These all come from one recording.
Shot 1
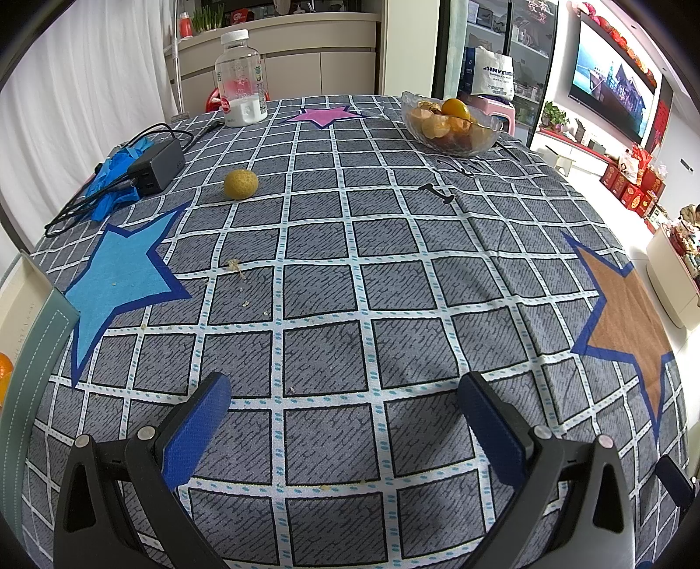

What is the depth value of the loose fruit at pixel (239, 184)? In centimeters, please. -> Around 18.4 cm
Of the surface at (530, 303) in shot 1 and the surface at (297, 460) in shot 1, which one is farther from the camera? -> The surface at (530, 303) in shot 1
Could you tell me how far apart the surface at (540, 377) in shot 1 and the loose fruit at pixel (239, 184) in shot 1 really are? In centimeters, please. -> Around 23.6 cm
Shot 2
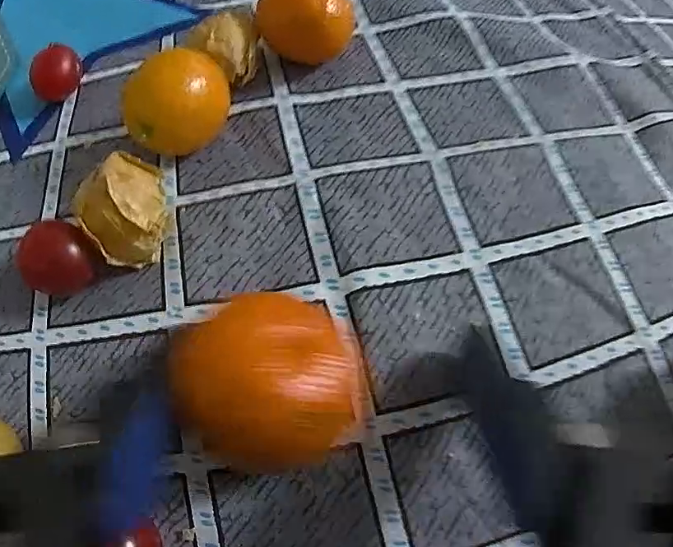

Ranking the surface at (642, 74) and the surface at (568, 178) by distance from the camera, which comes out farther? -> The surface at (642, 74)
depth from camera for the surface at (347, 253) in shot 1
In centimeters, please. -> Around 15.7 cm
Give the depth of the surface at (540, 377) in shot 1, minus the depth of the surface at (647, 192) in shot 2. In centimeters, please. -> -4.7 cm
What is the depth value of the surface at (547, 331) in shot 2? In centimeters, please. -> Around 13.0 cm
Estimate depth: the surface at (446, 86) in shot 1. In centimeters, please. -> Around 100.5 cm
